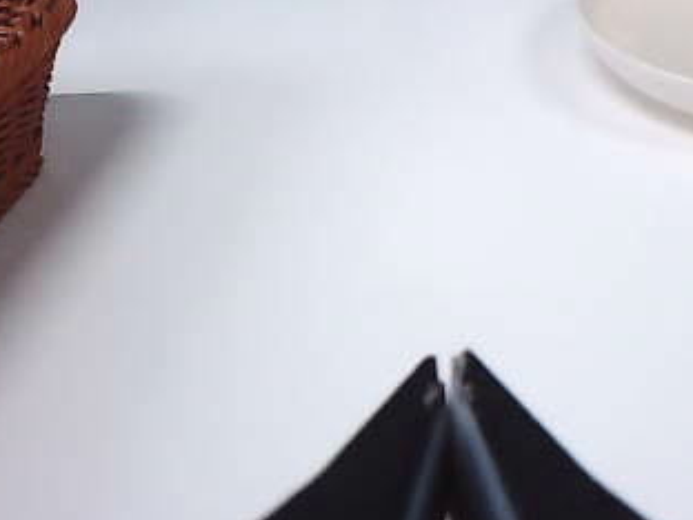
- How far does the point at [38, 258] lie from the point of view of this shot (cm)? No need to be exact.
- 38 centimeters.
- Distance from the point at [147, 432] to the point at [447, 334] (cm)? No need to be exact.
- 9 centimeters.
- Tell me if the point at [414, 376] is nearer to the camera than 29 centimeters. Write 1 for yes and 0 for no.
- 1
